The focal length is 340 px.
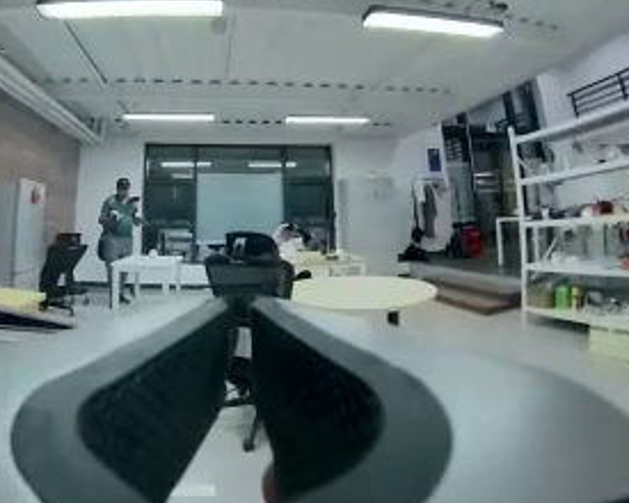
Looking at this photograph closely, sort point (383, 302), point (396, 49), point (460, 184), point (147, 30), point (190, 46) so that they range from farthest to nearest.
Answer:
1. point (460, 184)
2. point (396, 49)
3. point (190, 46)
4. point (147, 30)
5. point (383, 302)

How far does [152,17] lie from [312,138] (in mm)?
3365

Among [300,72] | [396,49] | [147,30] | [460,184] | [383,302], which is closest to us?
[383,302]

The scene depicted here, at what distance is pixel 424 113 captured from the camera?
516.4cm

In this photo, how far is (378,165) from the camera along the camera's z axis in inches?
229.68

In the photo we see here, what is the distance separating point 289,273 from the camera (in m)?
1.784

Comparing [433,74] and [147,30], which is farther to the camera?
[433,74]

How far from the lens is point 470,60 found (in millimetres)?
3615

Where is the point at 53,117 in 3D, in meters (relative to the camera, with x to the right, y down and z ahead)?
(-3.368, -1.546, 3.388)

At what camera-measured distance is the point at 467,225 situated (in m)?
6.389

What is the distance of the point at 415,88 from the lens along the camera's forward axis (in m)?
4.547

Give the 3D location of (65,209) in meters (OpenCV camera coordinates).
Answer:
(-3.849, -0.432, 4.517)

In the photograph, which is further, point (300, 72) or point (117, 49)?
point (300, 72)

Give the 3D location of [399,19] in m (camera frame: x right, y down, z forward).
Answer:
(0.666, -1.530, 2.031)

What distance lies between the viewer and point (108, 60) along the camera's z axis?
2.809 metres

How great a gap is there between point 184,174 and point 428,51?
3.677m

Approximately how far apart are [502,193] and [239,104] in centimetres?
519.6

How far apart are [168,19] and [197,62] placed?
3.047 ft

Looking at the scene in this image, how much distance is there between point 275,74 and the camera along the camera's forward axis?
12.097 feet

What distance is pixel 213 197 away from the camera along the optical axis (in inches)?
193.62

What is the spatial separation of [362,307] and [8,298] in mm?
1951

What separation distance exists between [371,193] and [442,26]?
370.1 centimetres

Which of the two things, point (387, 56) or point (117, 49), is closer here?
point (117, 49)
